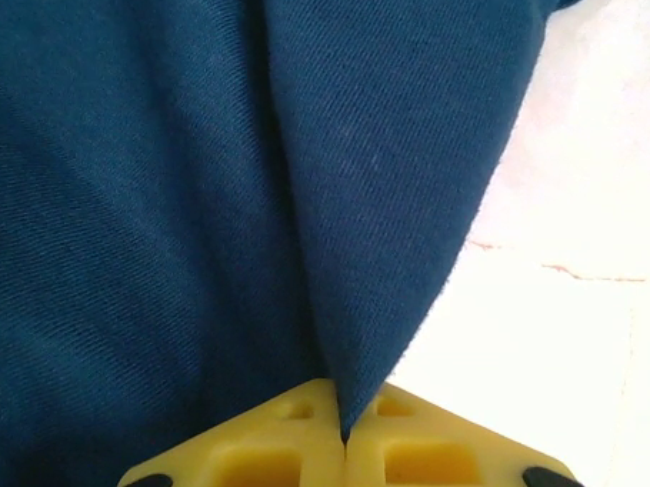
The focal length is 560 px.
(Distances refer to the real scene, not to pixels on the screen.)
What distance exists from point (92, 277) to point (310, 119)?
0.157 feet

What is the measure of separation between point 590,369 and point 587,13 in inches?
3.66

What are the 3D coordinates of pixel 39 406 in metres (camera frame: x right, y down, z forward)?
(-0.049, 0.028, 0.099)

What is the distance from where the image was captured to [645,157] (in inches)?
5.65

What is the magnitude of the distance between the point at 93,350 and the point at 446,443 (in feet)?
0.204

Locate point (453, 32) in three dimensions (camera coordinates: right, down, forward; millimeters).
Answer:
(23, -38, 98)

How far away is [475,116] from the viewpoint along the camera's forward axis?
3.86 inches

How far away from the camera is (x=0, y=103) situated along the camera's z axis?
10.6cm

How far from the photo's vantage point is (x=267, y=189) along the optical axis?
100mm

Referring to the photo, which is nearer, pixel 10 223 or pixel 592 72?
pixel 10 223

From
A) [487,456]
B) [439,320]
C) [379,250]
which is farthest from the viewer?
[439,320]

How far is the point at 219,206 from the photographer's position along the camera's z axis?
10.1 cm

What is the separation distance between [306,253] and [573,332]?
0.076 meters

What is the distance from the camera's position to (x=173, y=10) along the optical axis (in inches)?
4.12

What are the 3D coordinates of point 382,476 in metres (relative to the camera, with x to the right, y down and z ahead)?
(0.007, 0.026, 0.065)

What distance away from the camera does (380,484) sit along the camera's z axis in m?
0.063

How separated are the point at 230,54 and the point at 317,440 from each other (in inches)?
2.68

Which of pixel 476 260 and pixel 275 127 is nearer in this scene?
pixel 275 127

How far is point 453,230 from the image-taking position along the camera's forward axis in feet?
0.312

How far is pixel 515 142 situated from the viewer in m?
0.136

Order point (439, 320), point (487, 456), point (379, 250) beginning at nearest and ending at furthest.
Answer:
point (487, 456), point (379, 250), point (439, 320)

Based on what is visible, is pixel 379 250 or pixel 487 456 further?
pixel 379 250
